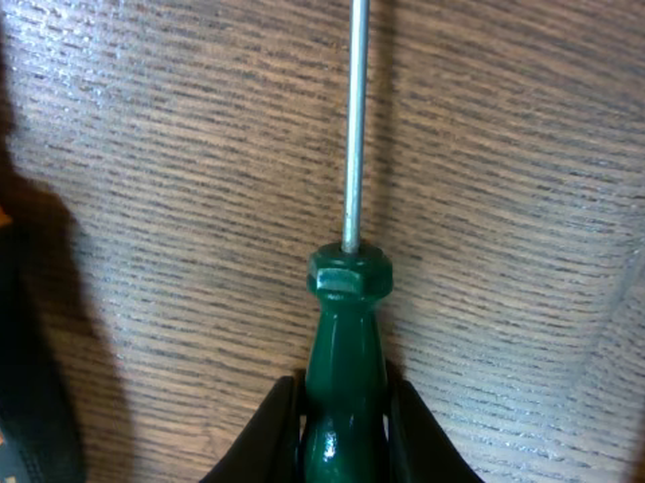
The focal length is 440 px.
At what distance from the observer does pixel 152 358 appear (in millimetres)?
99

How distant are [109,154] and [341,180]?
0.04 metres

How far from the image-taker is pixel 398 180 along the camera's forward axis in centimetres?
8.2

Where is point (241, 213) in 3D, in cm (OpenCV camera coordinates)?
(-1.6, -0.5, 8.7)

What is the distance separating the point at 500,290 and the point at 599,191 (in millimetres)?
27

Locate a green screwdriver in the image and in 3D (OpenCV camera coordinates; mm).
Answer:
[350, 322], at (5, 15, 78)

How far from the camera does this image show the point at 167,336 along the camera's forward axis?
0.10 m

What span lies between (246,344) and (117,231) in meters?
0.04

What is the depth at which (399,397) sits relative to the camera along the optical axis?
0.08 meters

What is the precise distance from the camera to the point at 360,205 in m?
0.08

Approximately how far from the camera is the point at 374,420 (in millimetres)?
82

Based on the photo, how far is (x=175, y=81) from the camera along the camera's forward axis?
8.0cm

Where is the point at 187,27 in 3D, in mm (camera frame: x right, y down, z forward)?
(-24, -38, 77)

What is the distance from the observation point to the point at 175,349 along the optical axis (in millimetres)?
98

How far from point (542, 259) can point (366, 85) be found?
0.05 meters
